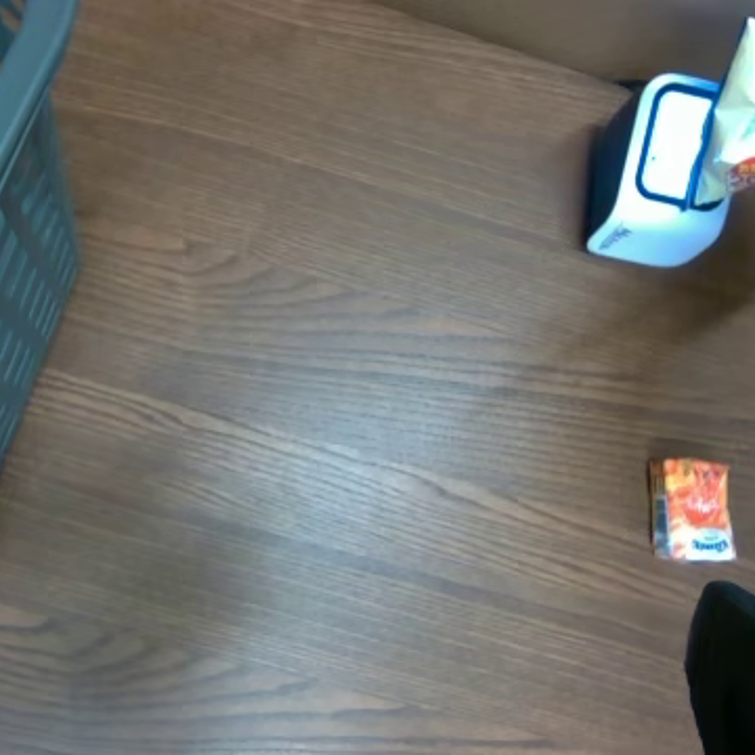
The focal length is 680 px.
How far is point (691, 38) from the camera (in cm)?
53.6
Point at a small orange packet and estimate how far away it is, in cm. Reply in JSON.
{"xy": [686, 481], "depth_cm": 51.1}
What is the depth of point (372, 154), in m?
0.555
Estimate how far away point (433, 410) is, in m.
0.523
